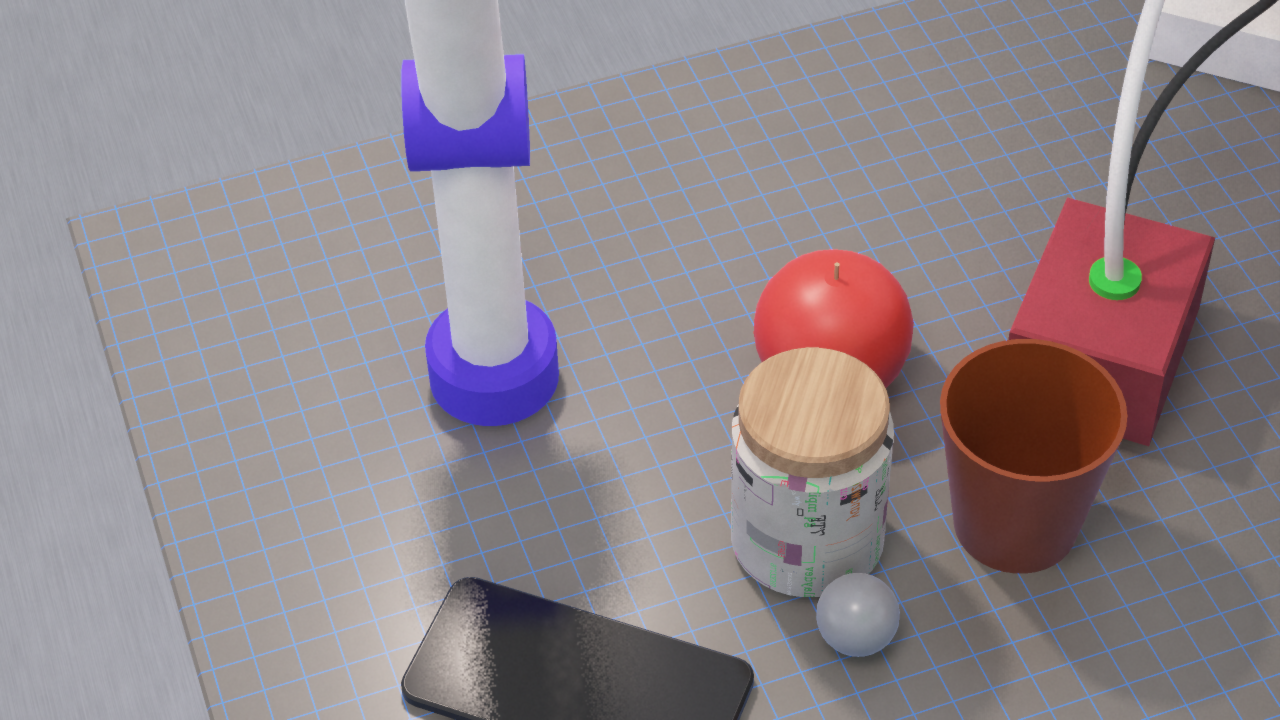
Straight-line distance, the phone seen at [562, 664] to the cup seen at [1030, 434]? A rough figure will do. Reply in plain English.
Around 262 mm, point to point.

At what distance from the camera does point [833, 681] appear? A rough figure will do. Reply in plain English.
It's about 1157 mm away.

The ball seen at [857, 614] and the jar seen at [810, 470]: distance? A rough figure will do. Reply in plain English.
Roughly 78 mm in a straight line.

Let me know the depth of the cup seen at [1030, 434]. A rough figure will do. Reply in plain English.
Roughly 1212 mm.

